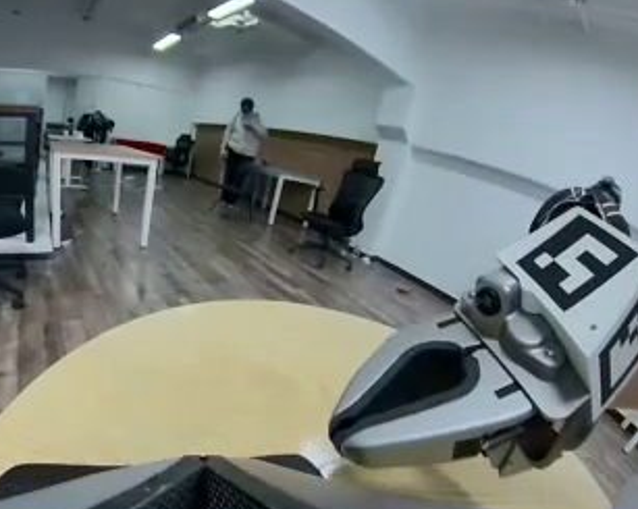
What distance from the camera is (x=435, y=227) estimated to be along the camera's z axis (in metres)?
3.758

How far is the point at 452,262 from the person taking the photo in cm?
362.3

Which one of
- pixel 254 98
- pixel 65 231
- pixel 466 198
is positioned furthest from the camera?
pixel 254 98

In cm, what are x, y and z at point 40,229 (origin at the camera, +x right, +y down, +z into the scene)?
(-201.6, -26.9, 172.9)

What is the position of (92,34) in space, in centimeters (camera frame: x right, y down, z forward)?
(-360.8, -424.7, 417.0)

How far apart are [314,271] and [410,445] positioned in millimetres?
2943

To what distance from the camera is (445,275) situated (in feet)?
12.046

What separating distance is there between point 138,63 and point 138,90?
53.2cm

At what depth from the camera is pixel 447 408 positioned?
159 millimetres

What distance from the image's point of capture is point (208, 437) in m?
0.179

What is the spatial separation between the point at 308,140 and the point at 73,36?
180.68 inches

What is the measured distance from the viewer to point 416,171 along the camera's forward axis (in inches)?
152.41

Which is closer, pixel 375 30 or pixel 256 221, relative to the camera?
pixel 375 30

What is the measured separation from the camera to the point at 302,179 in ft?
14.926

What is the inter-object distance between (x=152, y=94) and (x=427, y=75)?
4.755m

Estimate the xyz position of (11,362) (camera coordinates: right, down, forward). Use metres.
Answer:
(-1.131, 0.392, 0.749)

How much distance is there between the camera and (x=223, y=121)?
19.413 ft

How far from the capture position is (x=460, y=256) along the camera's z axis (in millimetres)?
3565

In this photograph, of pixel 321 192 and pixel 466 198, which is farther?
pixel 321 192

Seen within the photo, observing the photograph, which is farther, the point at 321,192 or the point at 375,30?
the point at 321,192

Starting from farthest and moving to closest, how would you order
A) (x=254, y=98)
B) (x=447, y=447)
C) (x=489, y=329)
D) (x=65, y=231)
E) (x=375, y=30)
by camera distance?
1. (x=254, y=98)
2. (x=375, y=30)
3. (x=65, y=231)
4. (x=489, y=329)
5. (x=447, y=447)

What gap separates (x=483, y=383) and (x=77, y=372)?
0.880ft

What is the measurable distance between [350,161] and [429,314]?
7.616ft
